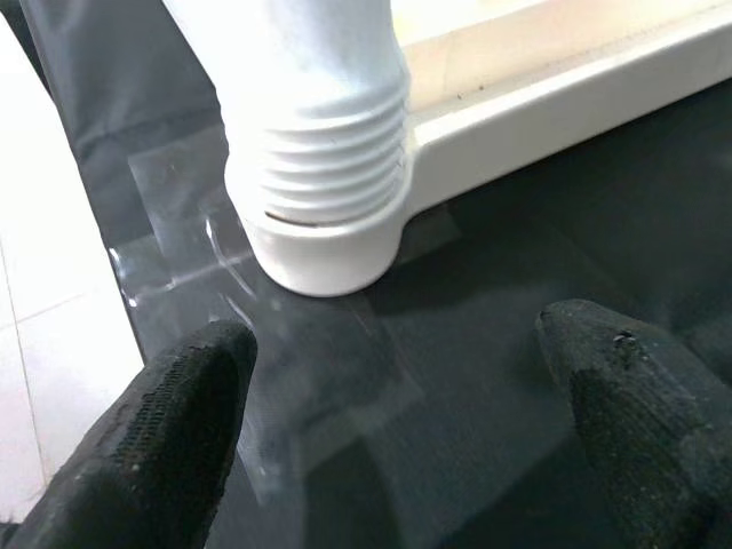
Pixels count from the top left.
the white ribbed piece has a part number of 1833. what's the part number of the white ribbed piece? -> its part number is 1833.
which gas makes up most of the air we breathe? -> nitrogen
Is pixel (375, 421) further away from the camera than pixel (209, 478)? True or false? -> True
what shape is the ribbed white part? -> it's roughly a cylinder with a rounded bottom end.
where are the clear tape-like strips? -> they're stuck on the black surface.
Which has the lower depth value, pixel (517, 164) or the spot at (326, 235)? -> The spot at (326, 235)
Would pixel (141, 237) be more than 30 cm from the camera in this shot? True or false? -> False
Looking at this photo, is pixel (157, 205) or pixel (493, 403) farther from where the picture was taken? -> Pixel (157, 205)
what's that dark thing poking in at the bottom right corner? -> a gripper finger
